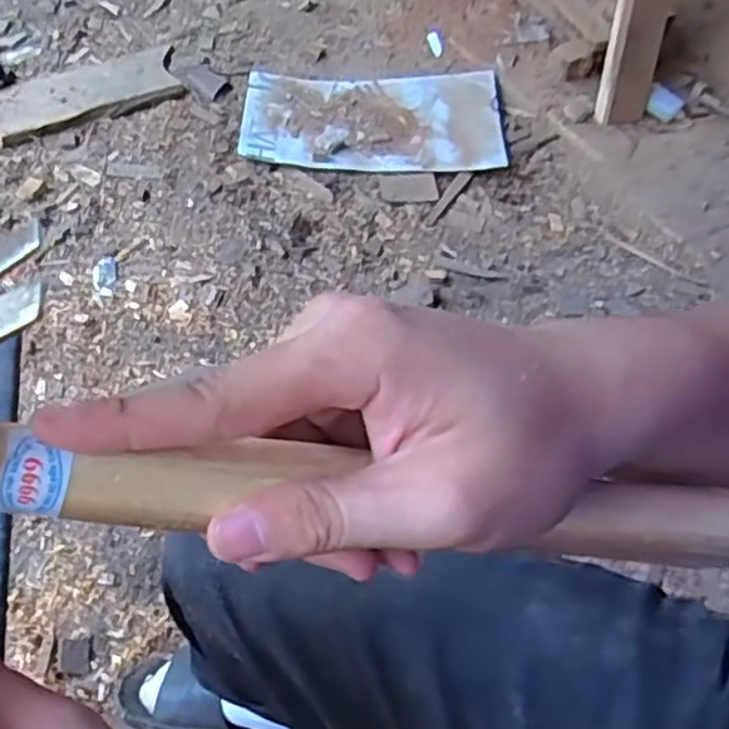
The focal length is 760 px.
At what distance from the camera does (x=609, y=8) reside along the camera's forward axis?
1.625 m

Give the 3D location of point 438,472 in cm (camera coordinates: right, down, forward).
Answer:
(1.8, 2.7, 20.4)

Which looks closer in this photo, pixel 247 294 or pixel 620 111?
pixel 247 294

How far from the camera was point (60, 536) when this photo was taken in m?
1.013

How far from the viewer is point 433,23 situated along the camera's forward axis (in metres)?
1.843

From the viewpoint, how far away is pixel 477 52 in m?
1.770

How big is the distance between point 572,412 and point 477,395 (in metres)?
0.034

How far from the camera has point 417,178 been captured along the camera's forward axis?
1542 mm

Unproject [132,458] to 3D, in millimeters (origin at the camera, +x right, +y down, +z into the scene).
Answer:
(-62, 25, 197)

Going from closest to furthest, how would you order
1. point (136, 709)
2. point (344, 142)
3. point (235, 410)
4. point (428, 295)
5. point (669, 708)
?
point (235, 410)
point (669, 708)
point (136, 709)
point (428, 295)
point (344, 142)

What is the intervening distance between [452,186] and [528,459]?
1388 millimetres

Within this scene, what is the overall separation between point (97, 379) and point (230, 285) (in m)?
0.299

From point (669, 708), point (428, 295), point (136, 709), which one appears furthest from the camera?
point (428, 295)

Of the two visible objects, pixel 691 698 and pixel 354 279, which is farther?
pixel 354 279

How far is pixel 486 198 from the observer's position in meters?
1.531

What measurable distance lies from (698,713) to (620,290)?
1030 mm

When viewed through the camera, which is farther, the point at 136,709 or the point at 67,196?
the point at 67,196

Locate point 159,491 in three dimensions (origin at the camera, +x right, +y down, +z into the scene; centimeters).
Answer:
(-5.7, 3.5, 20.5)

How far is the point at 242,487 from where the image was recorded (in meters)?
0.212

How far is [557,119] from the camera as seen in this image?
1.654 meters

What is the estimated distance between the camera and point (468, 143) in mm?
1613

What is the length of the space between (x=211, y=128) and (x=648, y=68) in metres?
0.889

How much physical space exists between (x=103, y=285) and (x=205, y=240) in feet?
0.694
